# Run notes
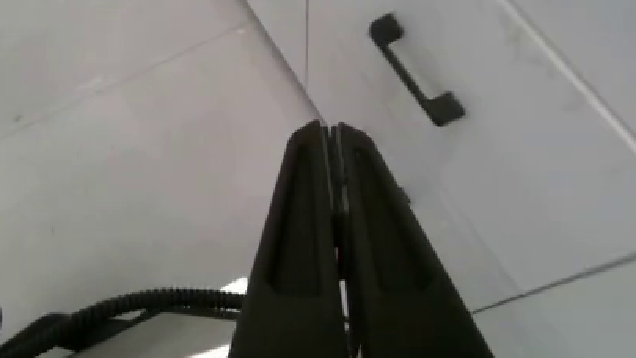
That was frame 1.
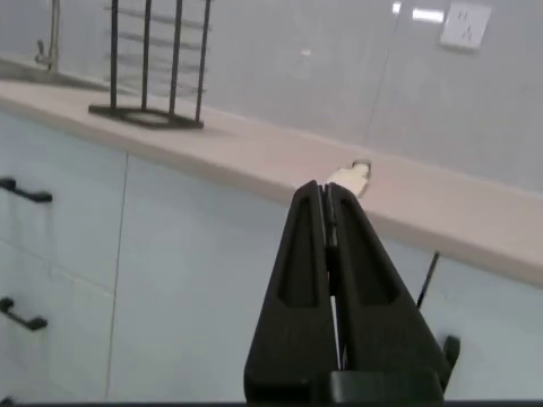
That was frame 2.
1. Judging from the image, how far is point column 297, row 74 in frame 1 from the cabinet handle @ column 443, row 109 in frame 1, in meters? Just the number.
0.349
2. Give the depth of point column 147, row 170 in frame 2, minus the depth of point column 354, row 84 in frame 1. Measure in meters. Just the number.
-0.145
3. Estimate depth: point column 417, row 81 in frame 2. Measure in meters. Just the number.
0.832
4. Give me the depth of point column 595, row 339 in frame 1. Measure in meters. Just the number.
0.422
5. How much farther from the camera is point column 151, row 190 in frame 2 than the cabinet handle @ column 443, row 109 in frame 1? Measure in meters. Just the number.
0.068
